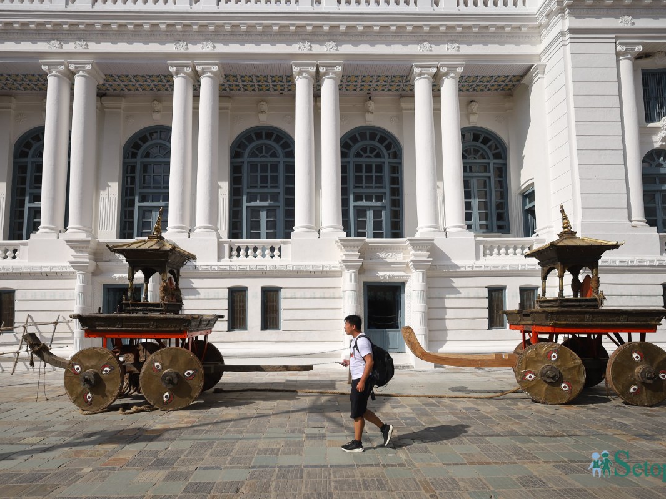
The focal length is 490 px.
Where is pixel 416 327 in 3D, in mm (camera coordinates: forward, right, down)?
(16065, 2721, 2555)

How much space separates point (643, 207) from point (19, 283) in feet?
71.0

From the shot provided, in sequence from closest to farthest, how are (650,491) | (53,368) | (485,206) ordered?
(650,491)
(53,368)
(485,206)

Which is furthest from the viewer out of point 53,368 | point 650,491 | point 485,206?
point 485,206

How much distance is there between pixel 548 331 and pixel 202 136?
45.6ft

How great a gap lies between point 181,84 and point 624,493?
18.2 metres

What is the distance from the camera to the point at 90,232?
1801cm

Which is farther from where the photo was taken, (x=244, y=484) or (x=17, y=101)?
(x=17, y=101)

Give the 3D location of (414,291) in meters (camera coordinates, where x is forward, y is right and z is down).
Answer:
(16.28, 2.72, 1.41)

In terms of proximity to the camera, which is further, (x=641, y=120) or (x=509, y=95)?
(x=509, y=95)

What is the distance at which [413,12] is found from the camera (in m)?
18.7

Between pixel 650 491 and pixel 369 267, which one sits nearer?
pixel 650 491

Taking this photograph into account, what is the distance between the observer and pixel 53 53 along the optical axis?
18.4 meters

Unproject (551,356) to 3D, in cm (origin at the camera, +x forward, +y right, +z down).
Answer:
(877, 392, 192)

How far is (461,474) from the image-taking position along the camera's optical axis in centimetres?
544

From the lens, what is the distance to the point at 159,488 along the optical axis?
5149 millimetres

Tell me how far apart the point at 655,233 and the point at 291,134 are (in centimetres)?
1439

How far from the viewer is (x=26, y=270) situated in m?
17.0

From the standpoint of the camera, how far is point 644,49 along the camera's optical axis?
18044 millimetres

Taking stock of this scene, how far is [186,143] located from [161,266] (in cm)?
946

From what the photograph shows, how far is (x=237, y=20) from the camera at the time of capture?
1831cm

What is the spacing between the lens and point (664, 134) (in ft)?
58.3

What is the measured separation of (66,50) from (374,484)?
63.6ft
